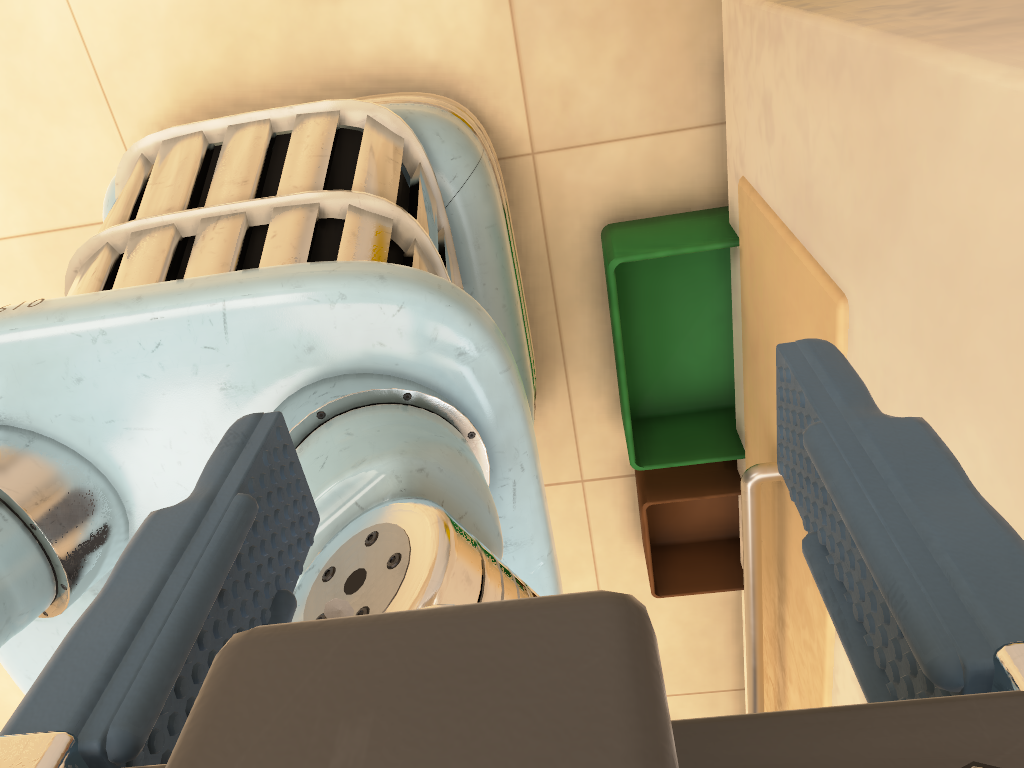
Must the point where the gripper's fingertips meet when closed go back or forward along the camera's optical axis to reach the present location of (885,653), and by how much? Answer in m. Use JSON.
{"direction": "back", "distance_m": 0.051}

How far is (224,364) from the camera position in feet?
1.79

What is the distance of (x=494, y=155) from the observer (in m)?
0.94

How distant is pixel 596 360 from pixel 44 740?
3.401 ft

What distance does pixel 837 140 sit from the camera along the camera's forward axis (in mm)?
526

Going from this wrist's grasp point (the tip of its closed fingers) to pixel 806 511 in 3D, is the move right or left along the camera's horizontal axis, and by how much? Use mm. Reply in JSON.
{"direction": "right", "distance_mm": 47}

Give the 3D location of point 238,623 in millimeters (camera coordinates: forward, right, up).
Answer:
(127, -44, -39)

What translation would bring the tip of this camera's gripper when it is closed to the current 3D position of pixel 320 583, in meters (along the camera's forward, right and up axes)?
(0.260, -0.105, -0.095)

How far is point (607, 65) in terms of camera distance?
0.92 meters

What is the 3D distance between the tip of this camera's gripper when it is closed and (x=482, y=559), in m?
0.26

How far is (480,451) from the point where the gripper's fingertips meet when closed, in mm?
411

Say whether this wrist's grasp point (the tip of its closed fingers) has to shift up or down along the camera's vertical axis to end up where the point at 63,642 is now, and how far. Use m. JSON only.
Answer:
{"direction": "down", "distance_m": 0.024}

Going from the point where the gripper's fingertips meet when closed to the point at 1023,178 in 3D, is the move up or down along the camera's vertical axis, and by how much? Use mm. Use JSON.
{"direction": "up", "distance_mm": 92}

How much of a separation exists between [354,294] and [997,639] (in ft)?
1.57

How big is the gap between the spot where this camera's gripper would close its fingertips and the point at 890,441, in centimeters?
6.7

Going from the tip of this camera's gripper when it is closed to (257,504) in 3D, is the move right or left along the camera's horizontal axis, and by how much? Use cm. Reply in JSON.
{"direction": "left", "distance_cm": 4.7}

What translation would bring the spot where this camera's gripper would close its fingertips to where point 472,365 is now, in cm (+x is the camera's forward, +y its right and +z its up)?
(38.6, -3.1, 2.3)

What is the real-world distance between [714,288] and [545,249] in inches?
8.99

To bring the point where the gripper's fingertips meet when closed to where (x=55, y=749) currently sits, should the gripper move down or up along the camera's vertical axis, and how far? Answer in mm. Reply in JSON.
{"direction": "down", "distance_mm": 31}

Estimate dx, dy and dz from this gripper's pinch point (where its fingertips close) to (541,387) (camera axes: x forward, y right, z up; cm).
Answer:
(97.6, 3.8, 0.6)
